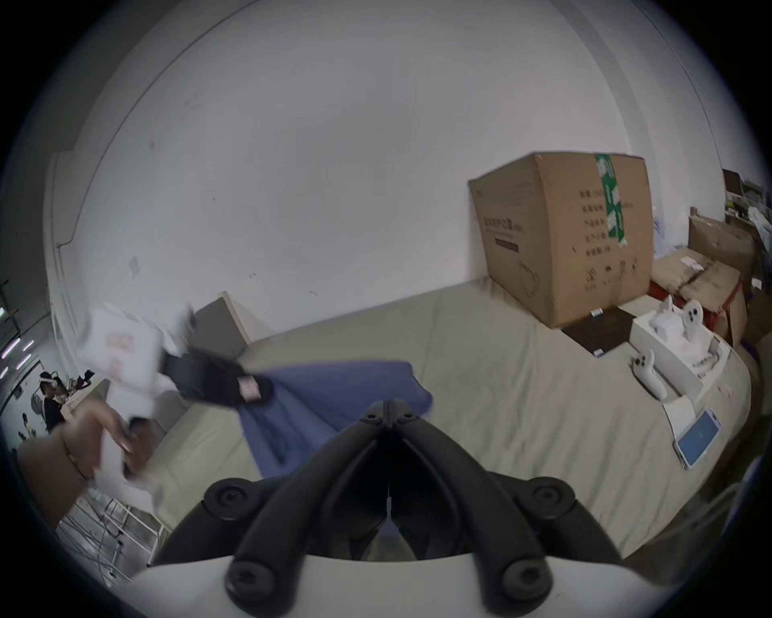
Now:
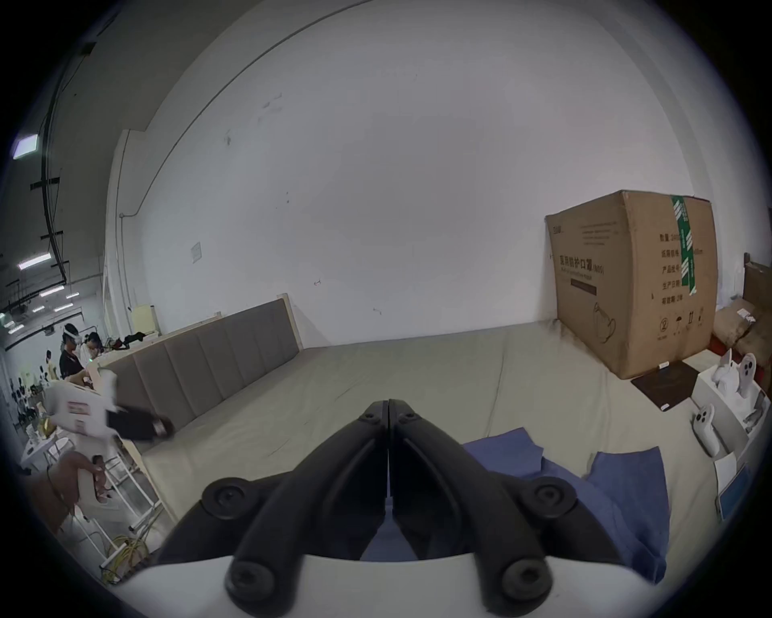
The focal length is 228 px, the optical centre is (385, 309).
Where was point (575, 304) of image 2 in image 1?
[502, 261]
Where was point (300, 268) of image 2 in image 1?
[234, 264]
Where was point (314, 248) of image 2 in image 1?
[244, 241]
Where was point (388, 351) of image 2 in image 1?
[329, 330]
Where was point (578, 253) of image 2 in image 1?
[499, 213]
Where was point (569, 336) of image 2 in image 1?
[499, 293]
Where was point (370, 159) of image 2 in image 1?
[289, 145]
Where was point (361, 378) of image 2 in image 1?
[305, 361]
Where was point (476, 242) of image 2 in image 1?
[399, 213]
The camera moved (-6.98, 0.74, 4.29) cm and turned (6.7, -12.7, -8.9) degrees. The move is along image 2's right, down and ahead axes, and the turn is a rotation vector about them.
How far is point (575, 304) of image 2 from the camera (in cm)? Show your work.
In image 1: (502, 261)
Lens distortion: too large to triangulate
Depth: about 70.6 cm
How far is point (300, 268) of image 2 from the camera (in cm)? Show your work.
In image 1: (234, 264)
Lens distortion: too large to triangulate
Depth: about 131.1 cm
